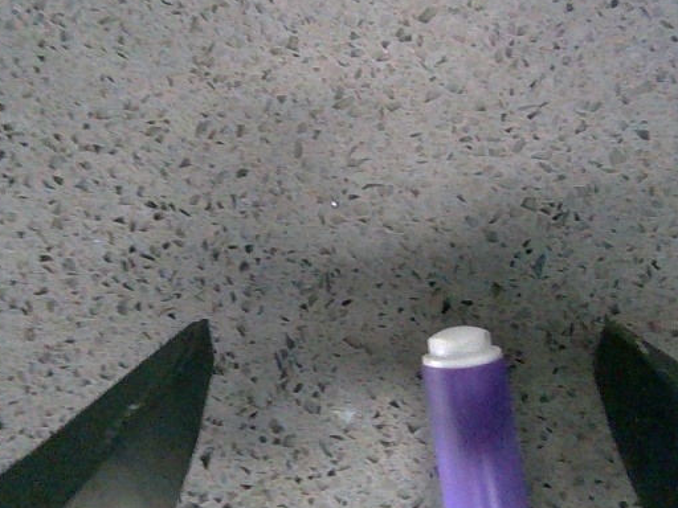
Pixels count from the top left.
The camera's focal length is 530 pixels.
Query: If the gripper were to line up with the purple pen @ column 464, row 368, would it shift left or right?
Result: right
Query: I want to know how far the purple pen is from the camera. [centimetres] A rough figure will do.
Result: 10 cm
